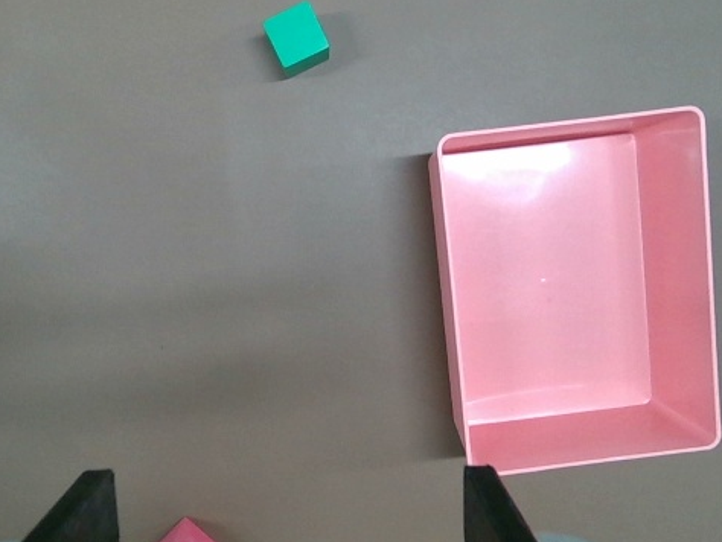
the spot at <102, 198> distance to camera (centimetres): 60.6
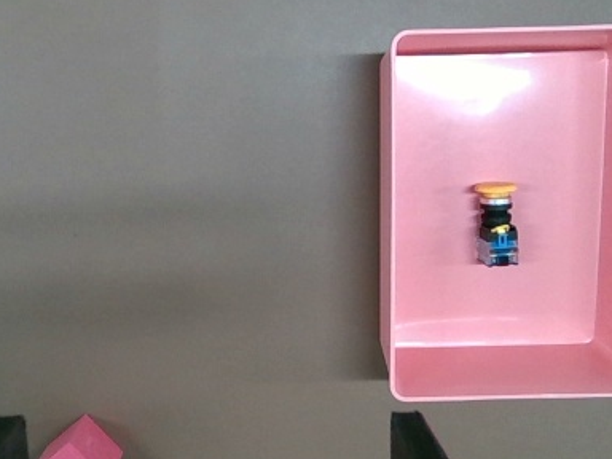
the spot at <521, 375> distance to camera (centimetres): 60.7
